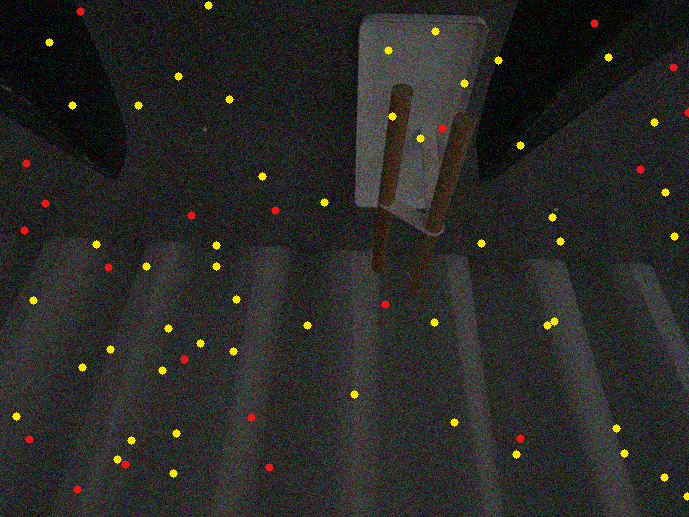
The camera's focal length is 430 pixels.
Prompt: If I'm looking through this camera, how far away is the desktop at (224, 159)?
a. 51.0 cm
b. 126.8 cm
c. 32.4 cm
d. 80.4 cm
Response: a. 51.0 cm

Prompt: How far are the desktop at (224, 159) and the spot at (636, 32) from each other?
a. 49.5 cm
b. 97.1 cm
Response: a. 49.5 cm

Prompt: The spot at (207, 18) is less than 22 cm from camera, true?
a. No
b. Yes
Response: a. No

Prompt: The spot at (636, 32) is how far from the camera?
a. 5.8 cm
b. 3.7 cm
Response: a. 5.8 cm

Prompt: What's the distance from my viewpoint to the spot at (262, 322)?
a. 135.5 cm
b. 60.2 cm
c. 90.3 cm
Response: b. 60.2 cm

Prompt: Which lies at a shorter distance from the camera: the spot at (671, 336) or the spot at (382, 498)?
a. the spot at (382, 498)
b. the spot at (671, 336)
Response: a. the spot at (382, 498)

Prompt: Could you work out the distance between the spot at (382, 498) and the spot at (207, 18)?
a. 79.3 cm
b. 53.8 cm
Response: b. 53.8 cm

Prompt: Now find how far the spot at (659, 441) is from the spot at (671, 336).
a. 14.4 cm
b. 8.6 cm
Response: a. 14.4 cm

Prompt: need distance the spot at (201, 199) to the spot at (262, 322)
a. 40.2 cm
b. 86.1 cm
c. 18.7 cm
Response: c. 18.7 cm

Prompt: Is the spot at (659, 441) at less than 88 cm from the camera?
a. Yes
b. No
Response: a. Yes

